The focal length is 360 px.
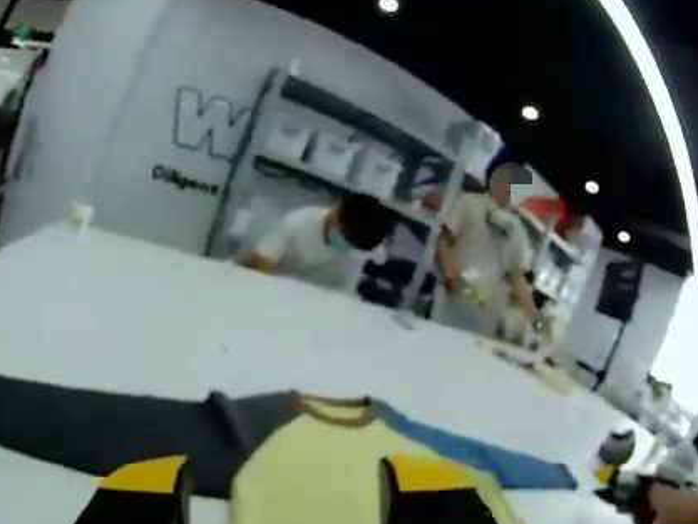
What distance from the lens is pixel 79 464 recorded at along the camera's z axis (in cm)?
12.3

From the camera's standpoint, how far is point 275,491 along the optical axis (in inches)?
5.96

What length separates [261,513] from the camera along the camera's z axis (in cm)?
13.8

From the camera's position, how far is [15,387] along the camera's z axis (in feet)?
0.461

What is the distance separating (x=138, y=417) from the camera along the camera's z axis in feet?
0.532

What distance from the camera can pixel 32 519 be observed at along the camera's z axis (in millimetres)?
84

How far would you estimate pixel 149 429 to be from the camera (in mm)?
159
